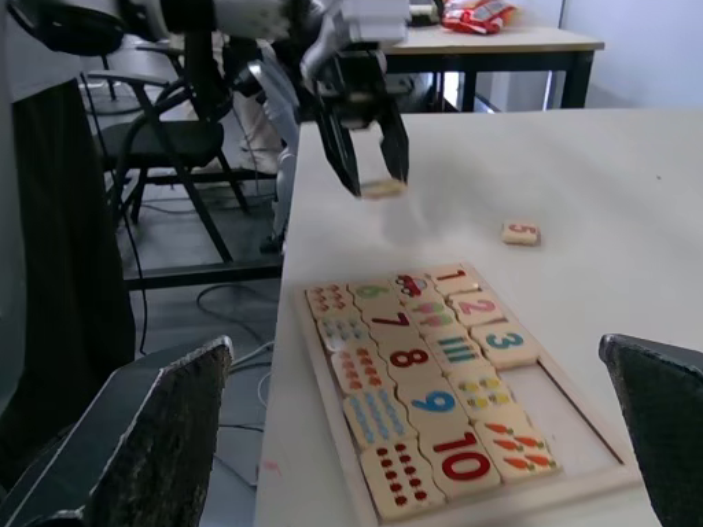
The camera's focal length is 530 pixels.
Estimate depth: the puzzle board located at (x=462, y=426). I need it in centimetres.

25.1 cm

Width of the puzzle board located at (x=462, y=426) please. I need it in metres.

0.126 m

